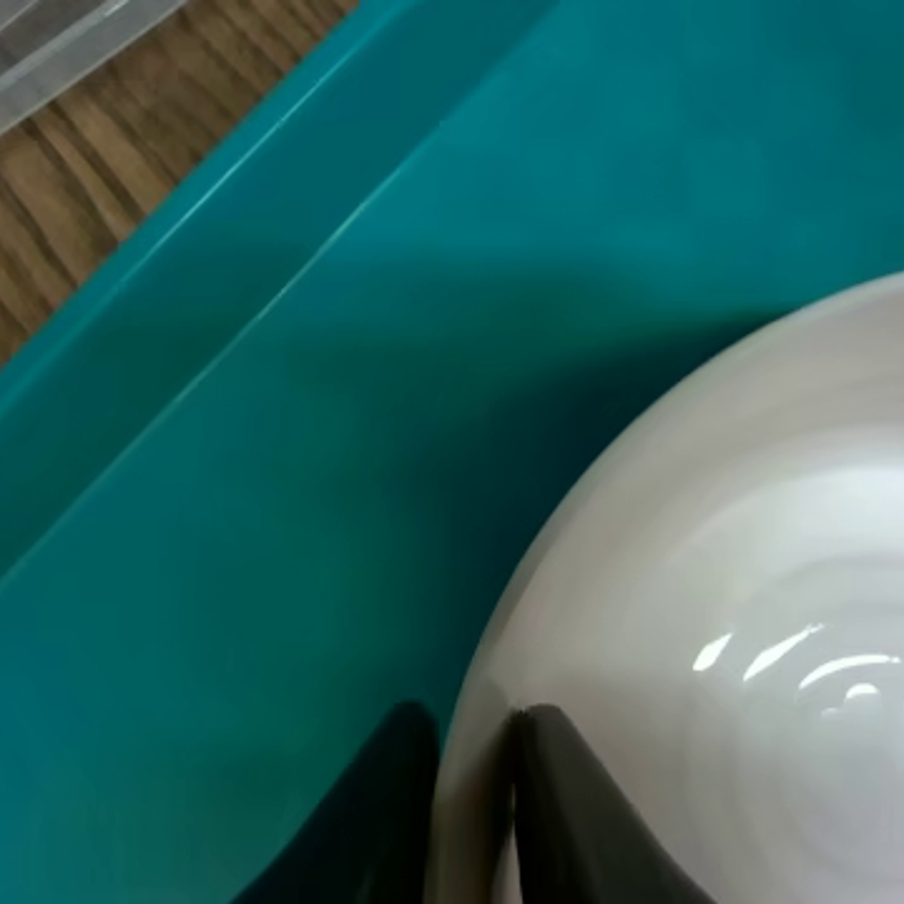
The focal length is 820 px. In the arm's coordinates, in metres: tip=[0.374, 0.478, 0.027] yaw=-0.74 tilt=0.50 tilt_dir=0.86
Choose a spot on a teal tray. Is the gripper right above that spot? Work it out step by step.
Teal tray: at (53, 694)
Spot straight below the gripper: (470, 747)
Offset right in the picture ≈ -0.064 m
Offset up in the picture ≈ -0.001 m
Picture right, in the arm's axes = (cos(yaw), sin(yaw)) = (cos(-0.74), sin(-0.74)) = (0.738, -0.674)
Picture up, in the arm's axes = (-sin(yaw), cos(yaw)) = (0.674, 0.738)
Move = offset right * picture right + offset up * picture up = -0.064 * (0.738, -0.674) + (-0.001) * (0.674, 0.738) = (-0.048, 0.042) m
Target = tip + move = (0.374, 0.478) + (-0.048, 0.042) = (0.326, 0.520) m
Distance to move = sqrt((-0.048)^2 + 0.042^2) = 0.064 m
Lined up (within 0.02 m)? 0.064 >= 0.02, so no
